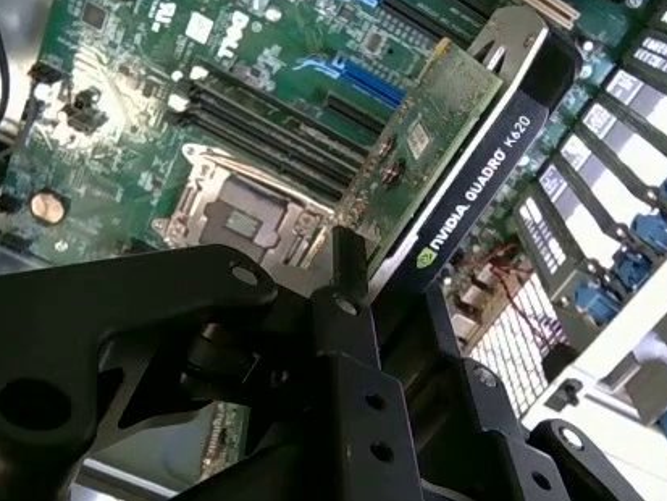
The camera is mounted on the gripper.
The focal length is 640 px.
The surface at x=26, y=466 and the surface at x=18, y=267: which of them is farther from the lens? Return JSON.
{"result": "surface at x=18, y=267"}

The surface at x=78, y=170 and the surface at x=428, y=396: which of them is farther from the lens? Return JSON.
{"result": "surface at x=78, y=170"}

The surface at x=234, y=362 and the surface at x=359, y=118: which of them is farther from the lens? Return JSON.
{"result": "surface at x=359, y=118"}

